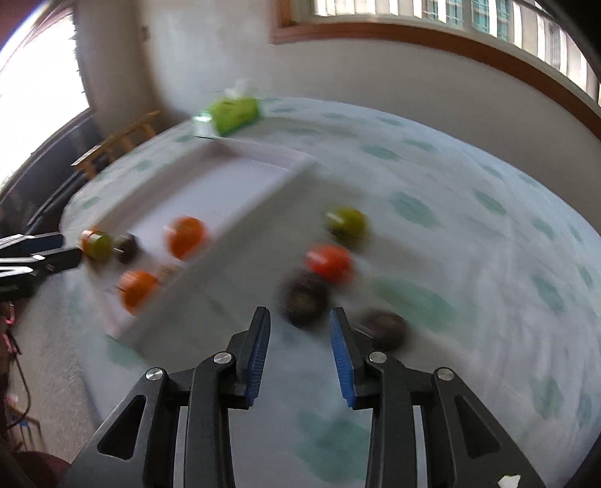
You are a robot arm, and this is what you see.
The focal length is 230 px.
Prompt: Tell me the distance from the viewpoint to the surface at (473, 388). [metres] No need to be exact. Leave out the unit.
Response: 0.11

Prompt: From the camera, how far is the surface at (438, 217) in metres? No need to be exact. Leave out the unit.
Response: 0.22

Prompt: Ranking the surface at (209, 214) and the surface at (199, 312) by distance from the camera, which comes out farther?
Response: surface at (209, 214)

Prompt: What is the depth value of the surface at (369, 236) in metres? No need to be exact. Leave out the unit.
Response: 0.21

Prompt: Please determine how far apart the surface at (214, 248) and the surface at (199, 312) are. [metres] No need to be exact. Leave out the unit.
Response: 0.06

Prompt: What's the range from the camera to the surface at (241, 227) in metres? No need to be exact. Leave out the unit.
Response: 0.21

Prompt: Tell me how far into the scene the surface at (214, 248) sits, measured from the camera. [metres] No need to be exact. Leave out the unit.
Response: 0.19

